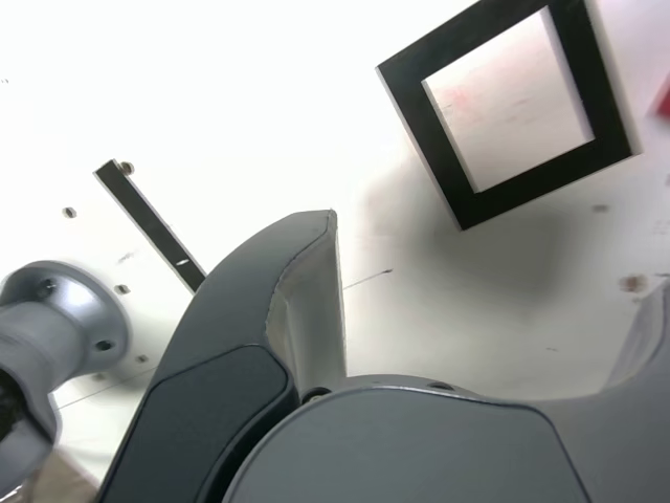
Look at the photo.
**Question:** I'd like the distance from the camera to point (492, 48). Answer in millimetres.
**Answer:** Close to 199mm.

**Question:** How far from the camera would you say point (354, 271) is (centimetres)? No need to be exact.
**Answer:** Roughly 27cm from the viewpoint.

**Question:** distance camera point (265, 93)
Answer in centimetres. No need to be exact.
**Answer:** Around 23cm.

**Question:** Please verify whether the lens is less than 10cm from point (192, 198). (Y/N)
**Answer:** N

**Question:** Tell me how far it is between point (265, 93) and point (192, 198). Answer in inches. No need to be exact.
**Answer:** Best guess: 3in.

